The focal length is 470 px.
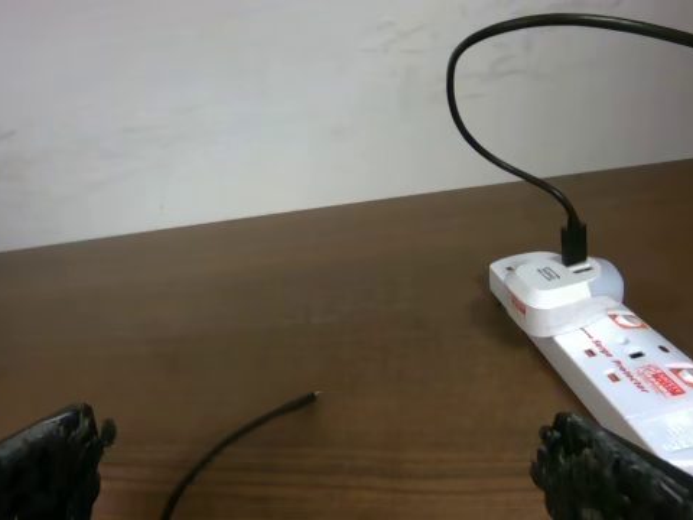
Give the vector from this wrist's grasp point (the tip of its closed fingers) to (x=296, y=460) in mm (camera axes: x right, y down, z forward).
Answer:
(-27, 91, 198)

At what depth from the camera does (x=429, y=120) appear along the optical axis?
566 millimetres

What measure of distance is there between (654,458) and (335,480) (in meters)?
0.232

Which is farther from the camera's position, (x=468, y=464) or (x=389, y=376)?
(x=389, y=376)

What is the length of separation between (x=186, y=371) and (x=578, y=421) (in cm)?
35.2

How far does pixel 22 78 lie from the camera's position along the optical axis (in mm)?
574

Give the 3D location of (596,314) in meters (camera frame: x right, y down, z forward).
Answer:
(0.162, 0.035, 0.310)

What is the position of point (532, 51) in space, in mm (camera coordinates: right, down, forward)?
(203, -229, 521)

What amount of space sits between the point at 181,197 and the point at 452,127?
37.1 centimetres

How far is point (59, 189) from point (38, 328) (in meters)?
0.247

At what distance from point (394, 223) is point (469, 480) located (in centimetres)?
33.9

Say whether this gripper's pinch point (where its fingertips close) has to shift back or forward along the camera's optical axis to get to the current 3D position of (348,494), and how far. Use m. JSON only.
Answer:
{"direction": "forward", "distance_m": 0.172}

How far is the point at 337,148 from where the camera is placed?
0.591 meters

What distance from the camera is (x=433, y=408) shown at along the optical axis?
31.0cm

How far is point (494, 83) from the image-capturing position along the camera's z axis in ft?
1.770

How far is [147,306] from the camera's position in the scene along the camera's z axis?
491 millimetres

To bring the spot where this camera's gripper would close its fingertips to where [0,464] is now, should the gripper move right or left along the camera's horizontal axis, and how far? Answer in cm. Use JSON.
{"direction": "left", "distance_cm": 4.7}

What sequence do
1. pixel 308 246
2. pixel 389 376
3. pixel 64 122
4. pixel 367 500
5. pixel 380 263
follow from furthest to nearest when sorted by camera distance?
pixel 64 122, pixel 308 246, pixel 380 263, pixel 389 376, pixel 367 500

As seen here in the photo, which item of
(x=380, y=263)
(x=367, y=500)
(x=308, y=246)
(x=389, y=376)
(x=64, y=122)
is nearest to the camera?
(x=367, y=500)

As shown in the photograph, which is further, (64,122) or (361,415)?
(64,122)

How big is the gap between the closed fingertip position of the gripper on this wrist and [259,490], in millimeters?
217

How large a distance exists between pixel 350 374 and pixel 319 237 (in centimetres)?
23.9

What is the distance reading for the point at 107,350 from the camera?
0.434 m

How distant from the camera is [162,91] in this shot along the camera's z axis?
571 millimetres

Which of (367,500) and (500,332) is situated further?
(500,332)

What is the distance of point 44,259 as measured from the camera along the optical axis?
25.90 inches

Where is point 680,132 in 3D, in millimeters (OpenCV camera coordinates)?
(383, -147, 550)
